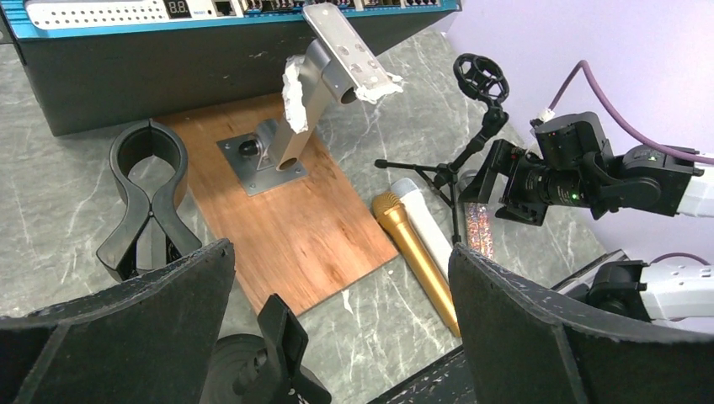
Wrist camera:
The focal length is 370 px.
Q1. Estimate how far from the lens the gold microphone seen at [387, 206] is.
A1. 0.544 m

Q2. Is the gold microphone on the left or right of the gripper as seen in the photo?
A2. Right

